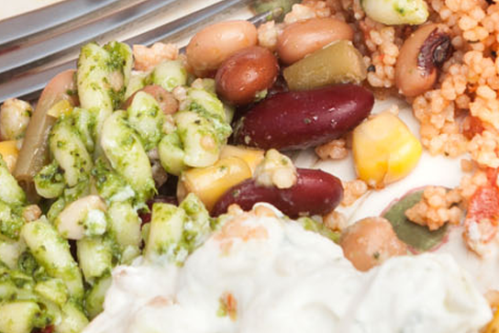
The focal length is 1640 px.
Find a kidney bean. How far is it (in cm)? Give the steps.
Location: (304, 116)
Edges: (234, 135), (371, 100)
Apparent size = √((371 − 234)² + (135 − 100)²) = 141 px
Actual size ≈ 1.9 cm
Distance = focal length × actual size / apparent size = 1640 × 1.9 / 141 = 22.1 cm
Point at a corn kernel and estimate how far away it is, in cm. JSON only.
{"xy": [216, 179], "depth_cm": 21.6}
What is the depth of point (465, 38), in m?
0.23
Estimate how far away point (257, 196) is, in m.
0.21
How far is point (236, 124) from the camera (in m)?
0.23
